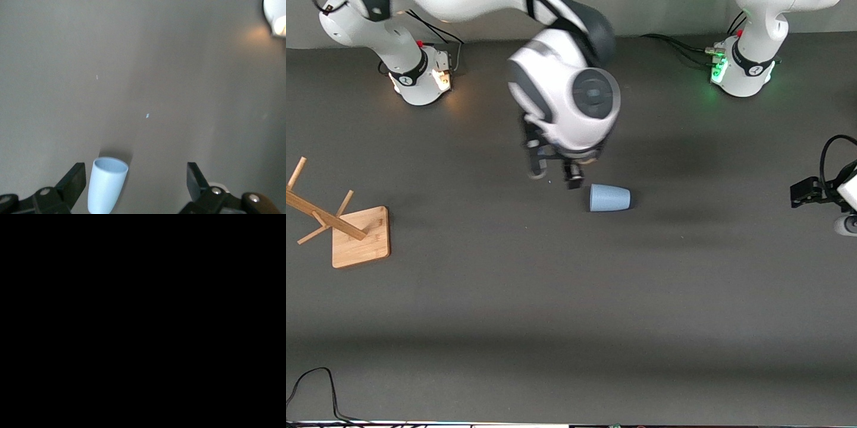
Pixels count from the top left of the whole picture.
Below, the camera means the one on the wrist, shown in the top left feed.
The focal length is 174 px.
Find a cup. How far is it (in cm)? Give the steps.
Pixel: (106, 184)
Edge pixels: (89, 183), (120, 189)
Apparent span = √((120 − 89)² + (189 − 183)²) = 32 px
Physical span ≈ 6.8 cm
Depth = focal length × physical span / apparent span = 174 × 6.8 / 32 = 37.0 cm
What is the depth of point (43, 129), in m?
0.384
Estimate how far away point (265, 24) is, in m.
0.548
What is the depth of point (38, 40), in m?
0.378
